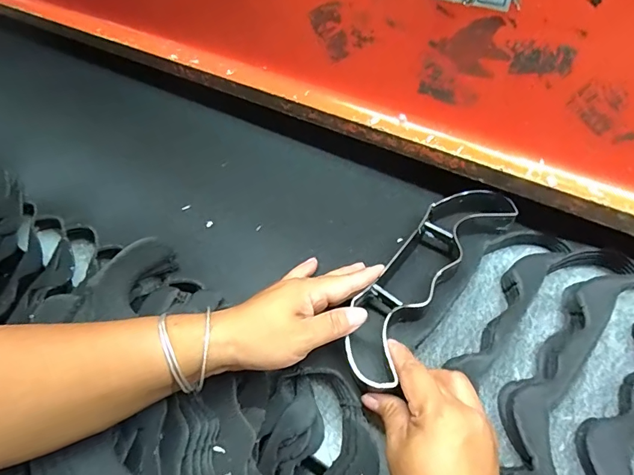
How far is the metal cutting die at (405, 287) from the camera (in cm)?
39.7
